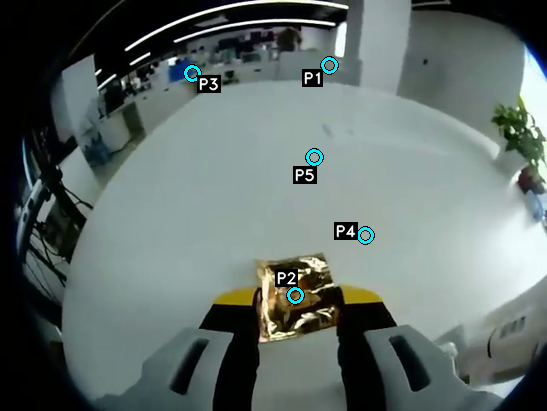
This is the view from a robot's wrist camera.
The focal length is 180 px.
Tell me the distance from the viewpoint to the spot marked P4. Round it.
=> From where the picture was taken, the spot marked P4 is about 17cm away.
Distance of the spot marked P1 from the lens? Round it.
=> The spot marked P1 is at a depth of 70cm.
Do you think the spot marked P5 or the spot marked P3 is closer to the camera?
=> Depth-wise, of the spot marked P5 and the spot marked P3, the nearer is the spot marked P5.
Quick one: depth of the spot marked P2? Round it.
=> The distance from the camera to the spot marked P2 is 13cm.
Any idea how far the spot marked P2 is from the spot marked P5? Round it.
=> The vector from the spot marked P2 to the spot marked P5 has a length of 19cm.
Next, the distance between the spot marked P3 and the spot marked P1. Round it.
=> distance from the spot marked P3 to the spot marked P1 is roughly 199cm
